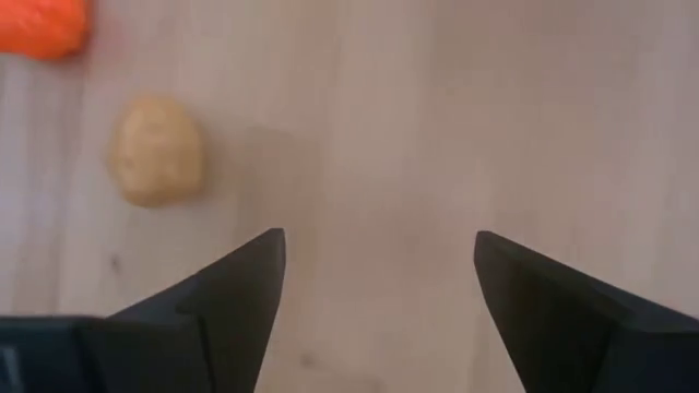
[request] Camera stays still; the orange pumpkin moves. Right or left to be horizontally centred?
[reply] right
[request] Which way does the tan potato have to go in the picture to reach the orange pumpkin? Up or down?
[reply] up
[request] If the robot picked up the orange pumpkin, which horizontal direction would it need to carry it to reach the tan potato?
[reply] right
